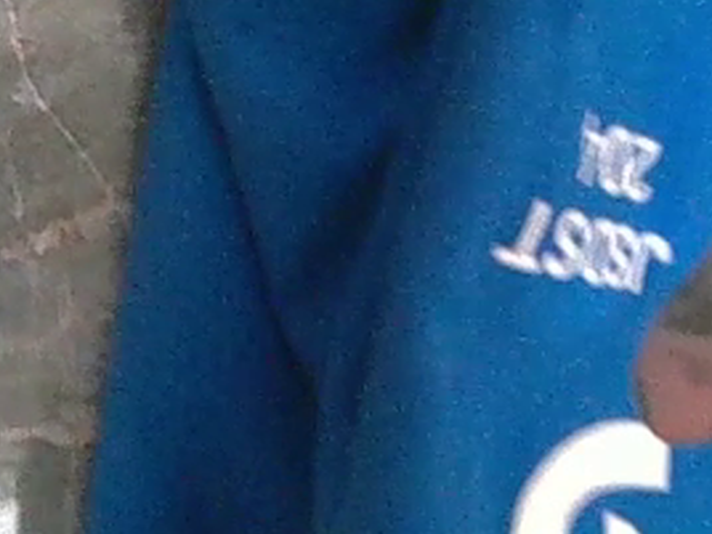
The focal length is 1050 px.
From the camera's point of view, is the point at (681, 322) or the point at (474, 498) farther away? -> That's the point at (681, 322).
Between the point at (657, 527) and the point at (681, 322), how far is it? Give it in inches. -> Around 1.0 inches, point to point.
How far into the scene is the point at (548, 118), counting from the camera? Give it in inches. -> I'd say 4.2 inches.
